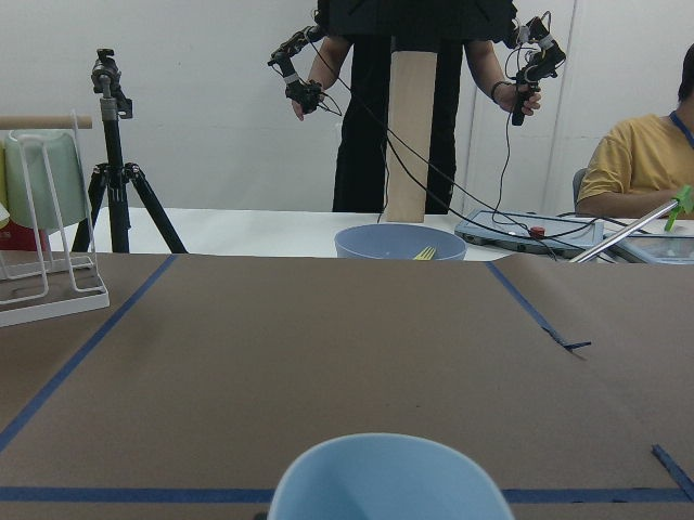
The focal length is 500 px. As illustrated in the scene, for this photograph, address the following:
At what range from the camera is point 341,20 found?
1085 mm

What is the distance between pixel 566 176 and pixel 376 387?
2454 millimetres

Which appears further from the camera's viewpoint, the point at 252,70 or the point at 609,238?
the point at 252,70

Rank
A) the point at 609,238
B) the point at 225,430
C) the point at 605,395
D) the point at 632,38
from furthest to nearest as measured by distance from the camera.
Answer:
1. the point at 632,38
2. the point at 609,238
3. the point at 605,395
4. the point at 225,430

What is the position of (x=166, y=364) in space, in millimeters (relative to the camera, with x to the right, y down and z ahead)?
(-141, 79, 391)

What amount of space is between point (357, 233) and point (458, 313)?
332 millimetres

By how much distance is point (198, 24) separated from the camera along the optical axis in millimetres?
2186

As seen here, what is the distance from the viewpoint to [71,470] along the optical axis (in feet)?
0.928

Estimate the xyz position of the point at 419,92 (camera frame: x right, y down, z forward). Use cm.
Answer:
(16.2, -38.6, 114.2)

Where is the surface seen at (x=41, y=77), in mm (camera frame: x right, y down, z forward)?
(-1348, -818, 2212)

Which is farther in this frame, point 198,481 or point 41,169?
point 41,169

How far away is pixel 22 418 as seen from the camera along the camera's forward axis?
322 mm

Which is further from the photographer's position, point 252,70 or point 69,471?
point 252,70

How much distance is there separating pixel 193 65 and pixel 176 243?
65.56 inches

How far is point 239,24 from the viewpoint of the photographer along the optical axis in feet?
7.208

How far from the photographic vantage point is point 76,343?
41.6 cm

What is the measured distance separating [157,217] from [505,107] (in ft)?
3.242

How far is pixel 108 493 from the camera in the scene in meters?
0.268

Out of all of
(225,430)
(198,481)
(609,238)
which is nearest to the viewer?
(198,481)

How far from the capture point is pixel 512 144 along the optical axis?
2.447m

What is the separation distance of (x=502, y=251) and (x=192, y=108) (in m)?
1.775

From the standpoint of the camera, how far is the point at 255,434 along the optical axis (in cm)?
31.6

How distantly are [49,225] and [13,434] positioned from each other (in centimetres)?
23.8
